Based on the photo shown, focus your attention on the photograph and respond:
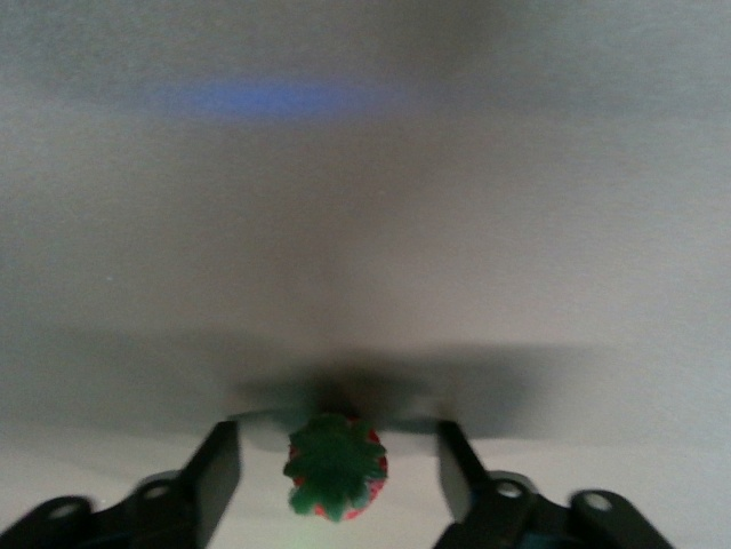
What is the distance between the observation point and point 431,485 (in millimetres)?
173

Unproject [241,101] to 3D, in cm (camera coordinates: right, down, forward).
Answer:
(-2.6, -3.5, 8.9)

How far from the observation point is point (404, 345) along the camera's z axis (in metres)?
0.128

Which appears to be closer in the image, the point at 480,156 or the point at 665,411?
the point at 480,156

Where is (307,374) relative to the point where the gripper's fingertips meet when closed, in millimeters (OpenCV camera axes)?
(-8, -29, -27)

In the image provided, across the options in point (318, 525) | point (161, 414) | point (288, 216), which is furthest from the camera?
point (318, 525)

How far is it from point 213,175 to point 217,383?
73 mm

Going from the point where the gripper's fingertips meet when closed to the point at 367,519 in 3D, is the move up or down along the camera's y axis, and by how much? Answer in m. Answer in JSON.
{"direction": "down", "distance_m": 0.047}

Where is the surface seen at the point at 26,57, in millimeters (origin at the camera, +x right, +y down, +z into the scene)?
(-67, -43, 86)

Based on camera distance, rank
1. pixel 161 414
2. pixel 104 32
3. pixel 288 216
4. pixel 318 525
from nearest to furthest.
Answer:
pixel 104 32 < pixel 288 216 < pixel 161 414 < pixel 318 525

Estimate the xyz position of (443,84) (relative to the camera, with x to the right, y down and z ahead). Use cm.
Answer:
(1.5, -3.7, 8.5)

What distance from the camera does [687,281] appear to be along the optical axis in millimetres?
110

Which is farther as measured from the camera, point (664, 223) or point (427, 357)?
point (427, 357)

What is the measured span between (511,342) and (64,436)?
164 millimetres

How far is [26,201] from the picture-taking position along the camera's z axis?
0.105 meters

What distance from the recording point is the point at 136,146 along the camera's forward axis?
9.5cm

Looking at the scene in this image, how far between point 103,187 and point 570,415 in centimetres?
14.9

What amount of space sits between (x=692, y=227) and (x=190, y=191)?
0.116 meters

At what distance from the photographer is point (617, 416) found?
0.468 ft

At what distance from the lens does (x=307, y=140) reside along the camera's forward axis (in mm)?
93

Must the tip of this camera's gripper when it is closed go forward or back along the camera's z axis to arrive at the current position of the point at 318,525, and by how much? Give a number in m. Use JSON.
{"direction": "forward", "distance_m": 0.034}

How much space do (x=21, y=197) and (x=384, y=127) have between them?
88 millimetres

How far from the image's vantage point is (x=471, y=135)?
9.1 centimetres

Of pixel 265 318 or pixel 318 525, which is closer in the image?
pixel 265 318

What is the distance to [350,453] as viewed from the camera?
0.432 feet

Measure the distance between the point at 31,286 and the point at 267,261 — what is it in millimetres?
68

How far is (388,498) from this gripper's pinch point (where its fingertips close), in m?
0.040
